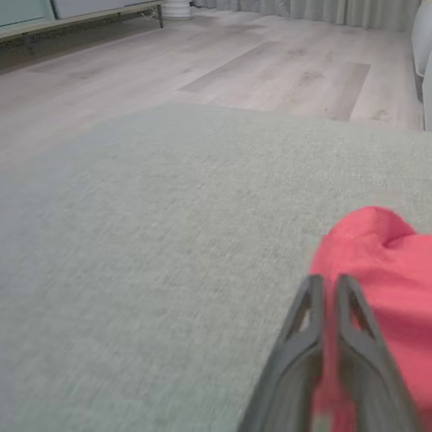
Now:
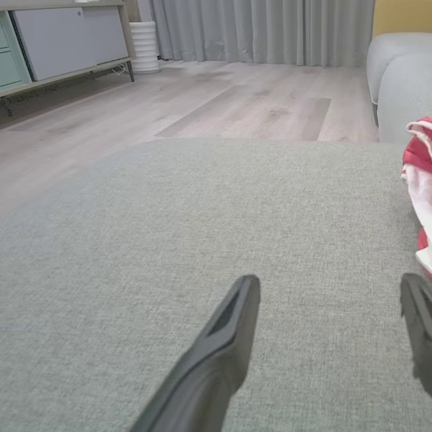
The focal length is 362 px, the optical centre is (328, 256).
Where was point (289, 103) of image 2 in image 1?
[325, 66]
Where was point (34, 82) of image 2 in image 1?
[57, 19]
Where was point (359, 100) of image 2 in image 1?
[401, 69]
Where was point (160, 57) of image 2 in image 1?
[193, 3]
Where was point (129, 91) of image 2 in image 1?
[157, 38]
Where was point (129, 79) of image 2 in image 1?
[158, 24]
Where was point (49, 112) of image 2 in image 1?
[71, 54]
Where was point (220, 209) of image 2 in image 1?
[243, 234]
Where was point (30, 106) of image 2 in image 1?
[52, 46]
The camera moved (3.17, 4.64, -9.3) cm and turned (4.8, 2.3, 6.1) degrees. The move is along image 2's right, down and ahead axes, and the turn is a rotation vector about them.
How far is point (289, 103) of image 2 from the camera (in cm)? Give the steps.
Same point in image 1: (325, 66)
Lens distortion: small
With the camera's turn undone = (325, 66) rotated by (-4.8, -2.3, -6.1) degrees = (293, 105)
Parallax in x = 293 - 289 = 4 px, too small to triangulate
Depth by eye: about 211.4 cm
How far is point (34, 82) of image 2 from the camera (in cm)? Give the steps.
Same point in image 1: (57, 19)
Lens distortion: too large to triangulate
Depth by eye: about 170.5 cm
